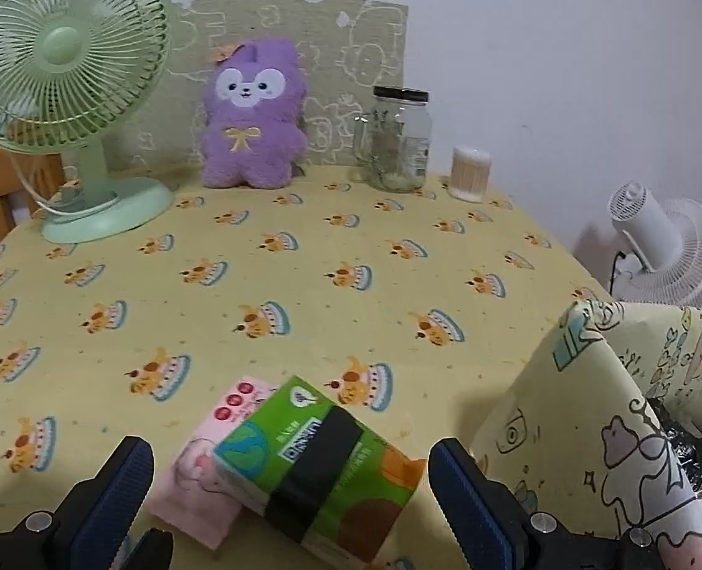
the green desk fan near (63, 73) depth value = 22.1 centimetres.
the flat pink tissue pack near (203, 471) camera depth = 14.0 centimetres.
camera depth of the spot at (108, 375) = 18.9 centimetres.
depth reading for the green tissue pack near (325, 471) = 12.8 centimetres.
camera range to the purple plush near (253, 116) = 43.6 centimetres.
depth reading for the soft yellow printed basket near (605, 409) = 8.6 centimetres.
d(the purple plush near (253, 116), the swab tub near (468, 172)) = 28.9 centimetres.
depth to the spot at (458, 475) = 9.0 centimetres.
